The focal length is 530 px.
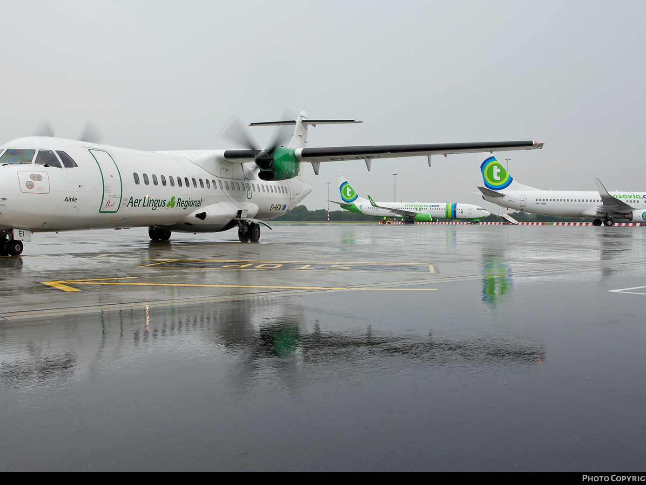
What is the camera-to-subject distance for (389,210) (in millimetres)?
71095

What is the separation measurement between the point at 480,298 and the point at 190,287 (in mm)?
4756

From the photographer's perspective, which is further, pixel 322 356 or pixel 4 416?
pixel 322 356

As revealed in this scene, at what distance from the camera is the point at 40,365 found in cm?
432

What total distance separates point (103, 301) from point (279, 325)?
3012 millimetres

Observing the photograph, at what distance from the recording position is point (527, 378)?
13.0 ft

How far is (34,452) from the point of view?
2.77m

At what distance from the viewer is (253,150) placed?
71.1 feet

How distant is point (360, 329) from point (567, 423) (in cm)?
287

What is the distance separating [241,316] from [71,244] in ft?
61.0

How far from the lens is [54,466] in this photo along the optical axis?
2640 mm

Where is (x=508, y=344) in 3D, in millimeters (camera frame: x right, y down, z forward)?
(1736, 958, 4954)

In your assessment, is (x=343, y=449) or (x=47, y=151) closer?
(x=343, y=449)

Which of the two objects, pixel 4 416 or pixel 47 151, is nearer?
pixel 4 416

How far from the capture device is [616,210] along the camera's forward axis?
50561mm

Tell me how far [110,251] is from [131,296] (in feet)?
34.1

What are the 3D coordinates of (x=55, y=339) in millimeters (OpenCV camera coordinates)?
(-2576, 938, 5229)

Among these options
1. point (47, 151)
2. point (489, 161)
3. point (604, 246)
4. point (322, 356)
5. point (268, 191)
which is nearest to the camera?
point (322, 356)

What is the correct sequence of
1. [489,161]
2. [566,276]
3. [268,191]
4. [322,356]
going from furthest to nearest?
[489,161]
[268,191]
[566,276]
[322,356]

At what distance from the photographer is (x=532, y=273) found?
36.9ft

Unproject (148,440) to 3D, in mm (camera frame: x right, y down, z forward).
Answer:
(-942, 1073, 2921)

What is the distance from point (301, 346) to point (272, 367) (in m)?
0.74

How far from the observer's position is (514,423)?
3.10 meters
